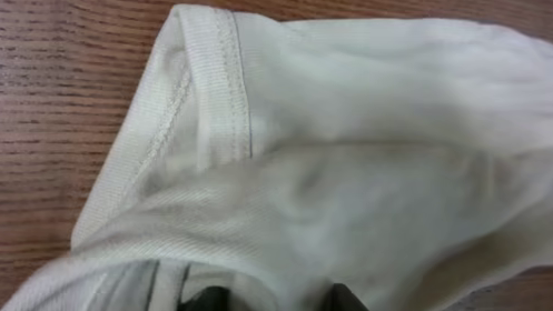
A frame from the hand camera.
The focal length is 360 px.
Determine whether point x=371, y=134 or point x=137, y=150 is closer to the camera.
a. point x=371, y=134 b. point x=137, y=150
b.
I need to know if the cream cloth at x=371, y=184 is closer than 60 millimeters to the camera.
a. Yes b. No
b.
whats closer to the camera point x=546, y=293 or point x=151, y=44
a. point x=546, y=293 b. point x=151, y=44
b.
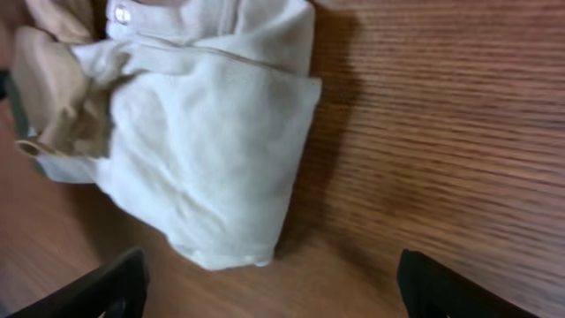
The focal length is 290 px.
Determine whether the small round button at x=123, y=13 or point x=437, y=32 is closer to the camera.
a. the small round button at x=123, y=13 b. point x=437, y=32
b.
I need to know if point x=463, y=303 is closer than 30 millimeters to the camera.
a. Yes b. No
b.
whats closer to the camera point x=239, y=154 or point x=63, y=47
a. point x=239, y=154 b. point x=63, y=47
a.
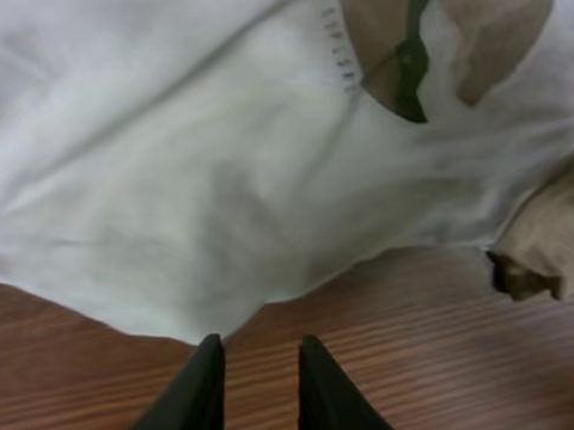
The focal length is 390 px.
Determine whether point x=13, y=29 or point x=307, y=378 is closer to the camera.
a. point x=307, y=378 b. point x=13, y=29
a.
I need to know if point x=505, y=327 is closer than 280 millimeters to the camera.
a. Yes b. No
a.
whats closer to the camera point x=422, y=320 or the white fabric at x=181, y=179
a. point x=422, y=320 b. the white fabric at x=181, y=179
b.
